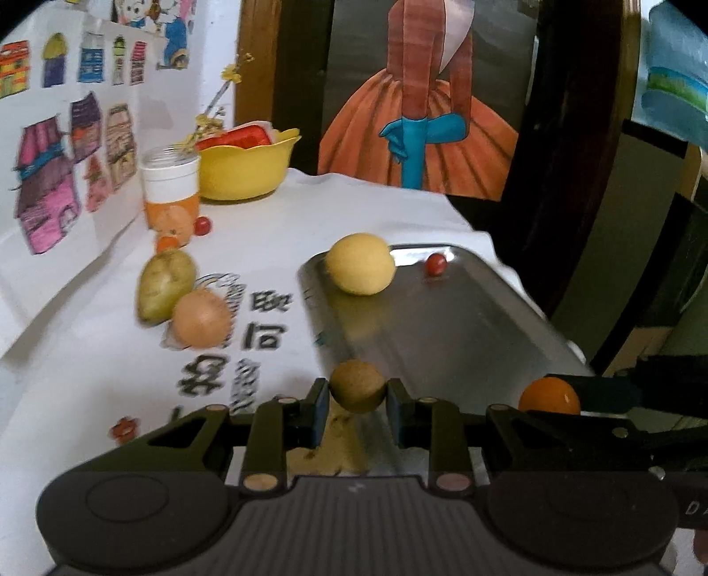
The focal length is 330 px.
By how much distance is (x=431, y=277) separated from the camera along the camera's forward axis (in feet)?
1.158

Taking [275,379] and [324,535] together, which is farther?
[275,379]

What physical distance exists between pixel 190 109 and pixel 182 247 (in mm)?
322

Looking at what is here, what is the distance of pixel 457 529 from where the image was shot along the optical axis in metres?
0.043

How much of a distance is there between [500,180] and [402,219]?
25.47 inches

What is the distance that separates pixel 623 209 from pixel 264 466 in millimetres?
911

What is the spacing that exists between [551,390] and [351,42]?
2.880 feet

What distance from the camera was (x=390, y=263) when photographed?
0.295m

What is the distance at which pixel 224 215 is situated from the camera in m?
0.441

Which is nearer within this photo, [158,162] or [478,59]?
[158,162]

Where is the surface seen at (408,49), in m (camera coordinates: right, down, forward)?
(0.136, -0.677, 0.660)

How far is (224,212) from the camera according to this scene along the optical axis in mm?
451

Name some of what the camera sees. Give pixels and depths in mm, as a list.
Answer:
- shiny rectangular metal tray [447,328]: 288 mm
- large pale yellow round fruit [361,263]: 286 mm
- green pear [165,283]: 231 mm
- white table [275,221]: 438 mm
- tiny red berry [435,264]: 346 mm
- tan onion [202,318]: 221 mm

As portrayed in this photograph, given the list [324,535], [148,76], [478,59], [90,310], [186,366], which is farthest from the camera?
[478,59]

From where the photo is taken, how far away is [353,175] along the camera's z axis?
0.874 meters

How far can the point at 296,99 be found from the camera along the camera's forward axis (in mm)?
716

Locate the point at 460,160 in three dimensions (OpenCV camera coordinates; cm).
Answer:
(31.0, -44.0, 87.8)

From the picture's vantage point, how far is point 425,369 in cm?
24.7
